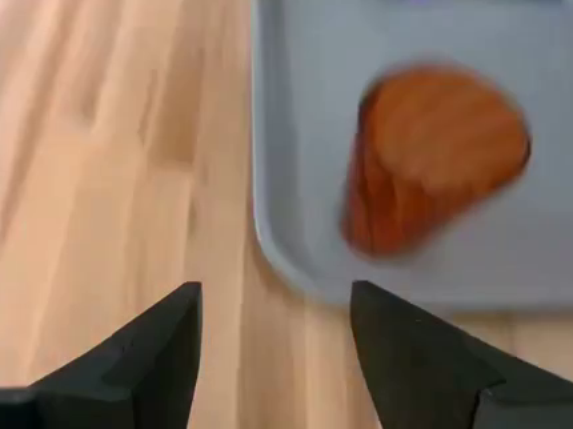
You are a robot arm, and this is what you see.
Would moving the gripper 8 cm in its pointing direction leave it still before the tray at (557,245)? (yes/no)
yes
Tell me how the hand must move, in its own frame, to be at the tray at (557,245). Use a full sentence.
Measured from the fingertips in the gripper's own frame, the tray at (557,245) lies 22.5 cm to the right, 6.7 cm down and 20.1 cm forward.
